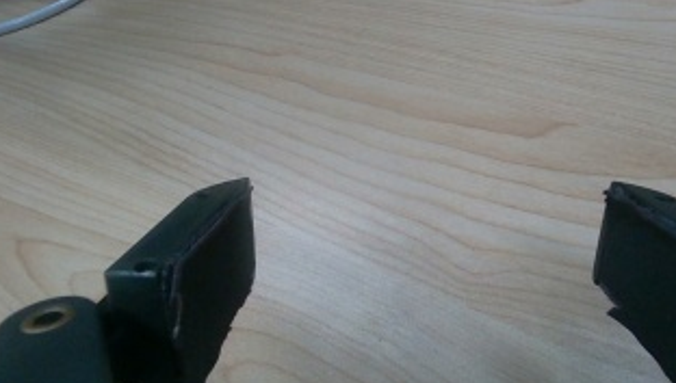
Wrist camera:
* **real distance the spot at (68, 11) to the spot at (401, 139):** 24 cm
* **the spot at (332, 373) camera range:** 12 cm
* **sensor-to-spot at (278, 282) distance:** 14 cm
